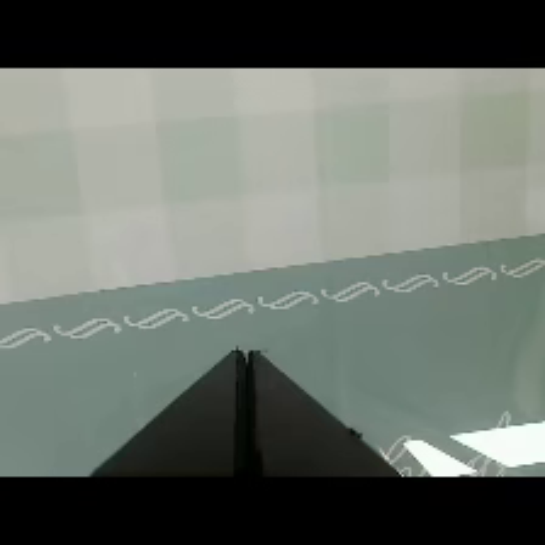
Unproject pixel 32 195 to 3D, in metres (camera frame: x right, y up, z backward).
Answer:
(-0.104, 0.041, -0.274)

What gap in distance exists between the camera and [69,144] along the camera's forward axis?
27.2 cm

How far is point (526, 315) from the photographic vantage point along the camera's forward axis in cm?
33.9

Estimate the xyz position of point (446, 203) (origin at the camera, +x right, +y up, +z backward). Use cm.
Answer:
(10.3, 4.2, -31.4)

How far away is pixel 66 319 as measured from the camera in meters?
0.292

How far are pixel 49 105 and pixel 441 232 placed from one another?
8.20 inches

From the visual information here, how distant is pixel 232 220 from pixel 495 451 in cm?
21.5

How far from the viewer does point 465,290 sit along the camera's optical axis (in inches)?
12.91

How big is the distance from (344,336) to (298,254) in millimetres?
54

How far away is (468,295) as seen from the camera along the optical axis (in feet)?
1.079

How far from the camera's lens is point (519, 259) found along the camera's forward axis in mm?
329

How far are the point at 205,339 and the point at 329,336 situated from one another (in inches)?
2.67

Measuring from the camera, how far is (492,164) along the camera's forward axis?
31.3 centimetres

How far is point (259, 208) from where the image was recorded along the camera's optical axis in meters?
0.296

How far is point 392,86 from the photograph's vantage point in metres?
0.294

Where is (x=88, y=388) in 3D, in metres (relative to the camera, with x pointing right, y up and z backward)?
(-0.085, -0.055, -0.302)

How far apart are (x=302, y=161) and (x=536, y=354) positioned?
18.3 cm

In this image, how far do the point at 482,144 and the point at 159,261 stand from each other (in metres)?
0.181
